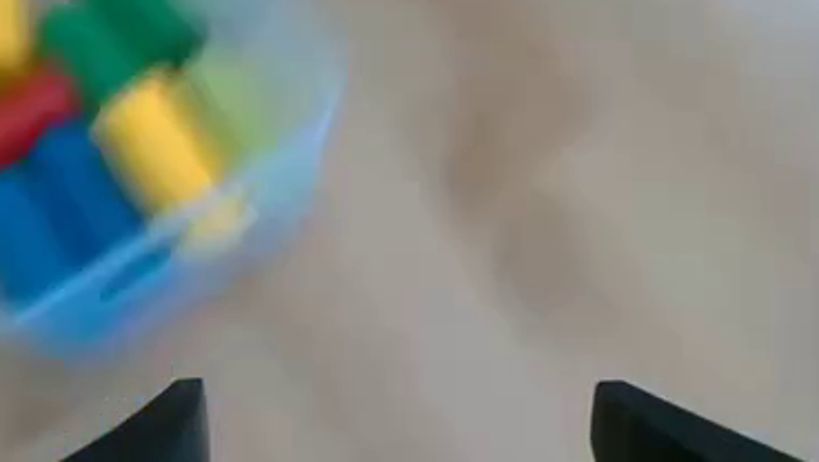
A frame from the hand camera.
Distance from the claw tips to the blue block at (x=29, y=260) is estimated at 18.9 centimetres.
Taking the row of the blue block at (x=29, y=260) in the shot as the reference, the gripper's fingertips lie below it.
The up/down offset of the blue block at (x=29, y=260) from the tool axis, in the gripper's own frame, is 2.2 centimetres down.
